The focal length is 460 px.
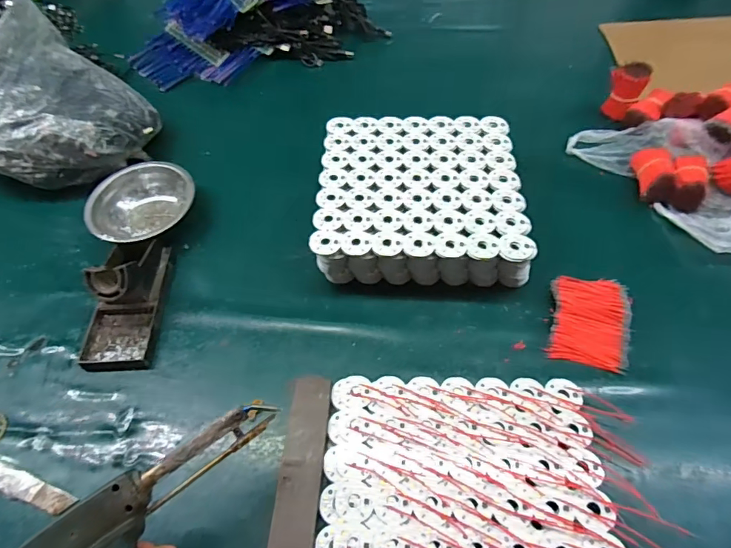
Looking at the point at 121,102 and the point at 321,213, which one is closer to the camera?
the point at 321,213

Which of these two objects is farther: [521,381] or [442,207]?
[442,207]

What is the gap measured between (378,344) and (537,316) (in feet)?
0.54

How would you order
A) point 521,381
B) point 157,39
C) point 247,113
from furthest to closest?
point 157,39
point 247,113
point 521,381

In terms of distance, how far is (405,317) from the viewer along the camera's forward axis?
487mm

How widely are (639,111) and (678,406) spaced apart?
375 mm

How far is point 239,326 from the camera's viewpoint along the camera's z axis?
1.579 feet

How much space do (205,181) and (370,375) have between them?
0.35m

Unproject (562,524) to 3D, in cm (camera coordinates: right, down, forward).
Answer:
(14.9, 19.0, 36.1)

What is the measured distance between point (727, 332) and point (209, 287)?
531 millimetres

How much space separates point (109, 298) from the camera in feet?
1.48

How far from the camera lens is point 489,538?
0.35 m

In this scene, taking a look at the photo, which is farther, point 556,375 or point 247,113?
point 247,113

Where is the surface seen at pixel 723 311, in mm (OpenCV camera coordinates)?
(355, 37, 483)

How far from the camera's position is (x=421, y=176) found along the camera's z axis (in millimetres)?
514

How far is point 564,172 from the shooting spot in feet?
1.96

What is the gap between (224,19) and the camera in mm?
697

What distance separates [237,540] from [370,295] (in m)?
0.26

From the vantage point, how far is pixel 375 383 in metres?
0.43

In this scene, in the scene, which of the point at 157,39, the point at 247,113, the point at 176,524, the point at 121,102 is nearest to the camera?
the point at 176,524

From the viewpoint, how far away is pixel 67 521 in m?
0.29

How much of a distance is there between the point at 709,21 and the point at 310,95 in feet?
1.97

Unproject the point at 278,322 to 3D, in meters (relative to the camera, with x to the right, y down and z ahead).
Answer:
(-0.092, 0.051, 0.484)
